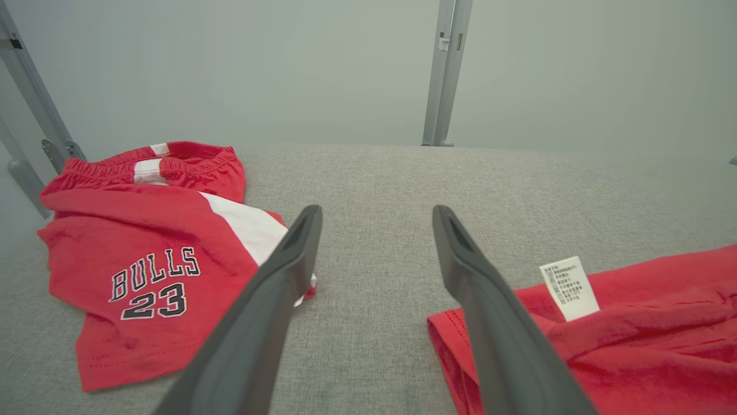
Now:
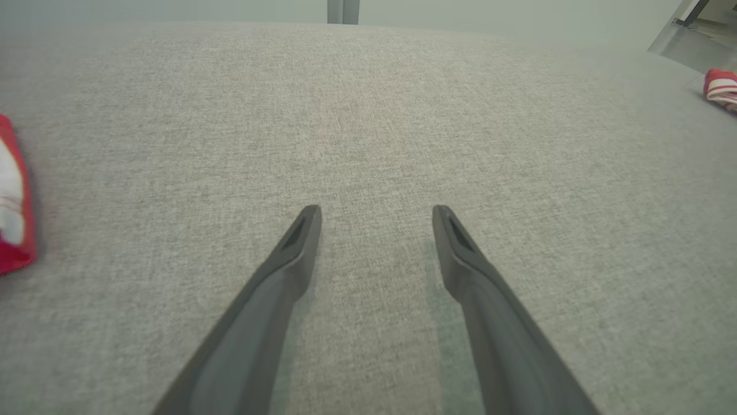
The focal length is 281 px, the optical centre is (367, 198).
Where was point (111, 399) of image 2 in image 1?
[358, 367]
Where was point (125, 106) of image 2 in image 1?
[333, 213]
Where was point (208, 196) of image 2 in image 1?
[388, 273]
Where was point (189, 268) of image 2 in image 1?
[385, 311]
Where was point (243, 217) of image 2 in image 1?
[407, 288]
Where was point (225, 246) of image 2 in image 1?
[401, 303]
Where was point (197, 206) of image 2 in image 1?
[383, 278]
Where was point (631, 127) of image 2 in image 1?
[680, 250]
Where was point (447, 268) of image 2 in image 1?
on the gripper
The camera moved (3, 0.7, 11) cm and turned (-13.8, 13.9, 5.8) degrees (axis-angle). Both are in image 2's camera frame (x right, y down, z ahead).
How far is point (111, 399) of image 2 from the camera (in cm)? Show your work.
In image 1: (358, 367)
Lens distortion: too large to triangulate
Depth ≈ 7.2 cm
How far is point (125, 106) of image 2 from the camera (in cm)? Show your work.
In image 1: (333, 213)
Lens distortion: too large to triangulate
Depth ≈ 14.7 cm
